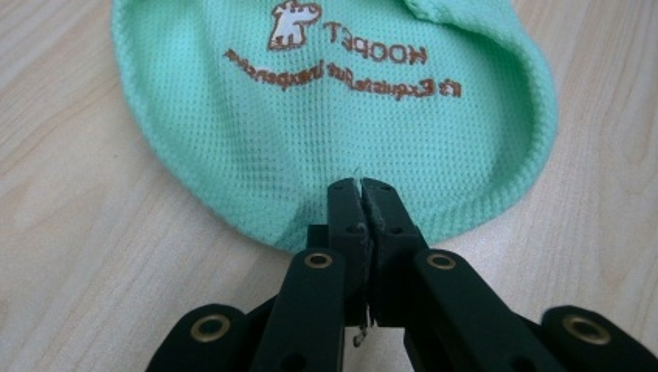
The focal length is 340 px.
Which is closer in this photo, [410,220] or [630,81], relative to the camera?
[410,220]

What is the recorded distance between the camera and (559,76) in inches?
5.66

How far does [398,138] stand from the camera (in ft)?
0.356

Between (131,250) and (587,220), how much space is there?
0.524 ft

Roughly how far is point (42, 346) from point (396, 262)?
0.345 ft

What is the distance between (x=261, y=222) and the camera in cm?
9.4

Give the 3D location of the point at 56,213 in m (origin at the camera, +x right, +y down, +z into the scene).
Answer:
(-0.089, 0.009, 0.109)

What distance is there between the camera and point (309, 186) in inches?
3.89

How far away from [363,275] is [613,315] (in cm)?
9.9

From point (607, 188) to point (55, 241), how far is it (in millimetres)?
196

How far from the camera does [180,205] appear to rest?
0.369 feet

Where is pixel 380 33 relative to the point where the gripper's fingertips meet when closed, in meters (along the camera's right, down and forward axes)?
(0.010, -0.066, 0.014)

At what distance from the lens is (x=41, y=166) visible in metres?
0.114

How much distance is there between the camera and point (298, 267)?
6.8 centimetres

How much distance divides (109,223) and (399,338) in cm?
9.8

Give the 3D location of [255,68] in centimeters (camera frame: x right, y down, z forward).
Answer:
(-2.5, -3.9, 11.3)

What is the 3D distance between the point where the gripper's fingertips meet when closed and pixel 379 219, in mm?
33

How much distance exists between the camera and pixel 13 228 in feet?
0.350

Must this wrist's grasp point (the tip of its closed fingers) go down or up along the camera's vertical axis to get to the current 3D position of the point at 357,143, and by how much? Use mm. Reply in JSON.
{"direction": "up", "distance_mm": 21}

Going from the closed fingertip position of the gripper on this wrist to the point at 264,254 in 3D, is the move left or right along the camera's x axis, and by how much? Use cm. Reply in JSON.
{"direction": "left", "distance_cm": 2.8}

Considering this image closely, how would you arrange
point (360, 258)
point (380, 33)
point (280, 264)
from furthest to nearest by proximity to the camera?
point (380, 33) → point (280, 264) → point (360, 258)

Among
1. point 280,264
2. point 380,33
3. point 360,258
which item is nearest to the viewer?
point 360,258

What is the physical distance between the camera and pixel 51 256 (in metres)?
0.105

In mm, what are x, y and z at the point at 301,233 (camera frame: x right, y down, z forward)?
(-8, 13, 93)

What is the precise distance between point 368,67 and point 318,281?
8.4cm

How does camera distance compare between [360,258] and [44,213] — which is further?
[44,213]

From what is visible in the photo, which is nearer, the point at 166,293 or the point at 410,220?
the point at 410,220
